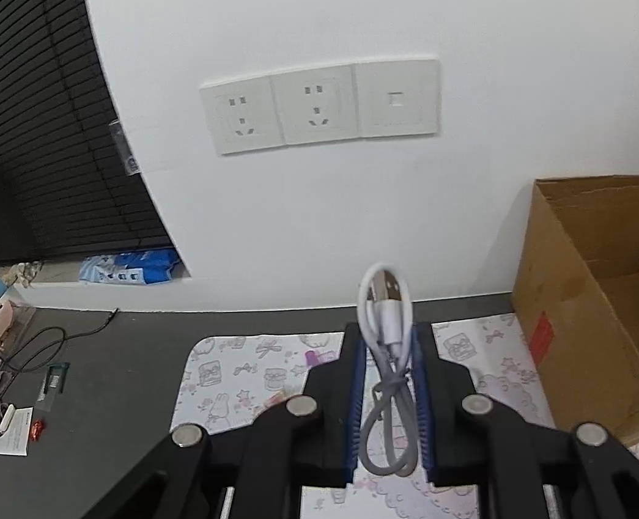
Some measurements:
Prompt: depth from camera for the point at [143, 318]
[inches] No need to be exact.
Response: about 26 inches

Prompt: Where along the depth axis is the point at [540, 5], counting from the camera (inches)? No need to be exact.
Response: about 10 inches

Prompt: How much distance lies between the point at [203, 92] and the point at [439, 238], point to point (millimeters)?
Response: about 345 millimeters

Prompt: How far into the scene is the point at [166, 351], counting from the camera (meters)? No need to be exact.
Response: about 0.59 meters

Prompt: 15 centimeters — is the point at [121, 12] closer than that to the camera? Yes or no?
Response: no

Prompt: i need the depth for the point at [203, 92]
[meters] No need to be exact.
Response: about 0.37 meters

